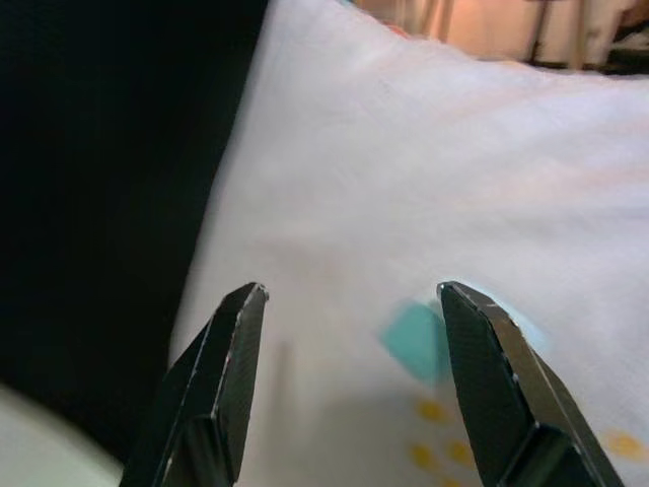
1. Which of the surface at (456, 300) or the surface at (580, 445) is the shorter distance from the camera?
the surface at (580, 445)
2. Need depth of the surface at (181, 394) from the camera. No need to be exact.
69 millimetres
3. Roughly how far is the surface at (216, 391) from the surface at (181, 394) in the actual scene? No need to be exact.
6 millimetres
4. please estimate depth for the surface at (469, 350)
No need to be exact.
94 millimetres
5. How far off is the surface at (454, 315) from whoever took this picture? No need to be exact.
105 millimetres
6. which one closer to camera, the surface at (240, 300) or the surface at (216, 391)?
the surface at (216, 391)
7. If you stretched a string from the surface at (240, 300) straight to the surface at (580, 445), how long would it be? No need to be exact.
69 millimetres
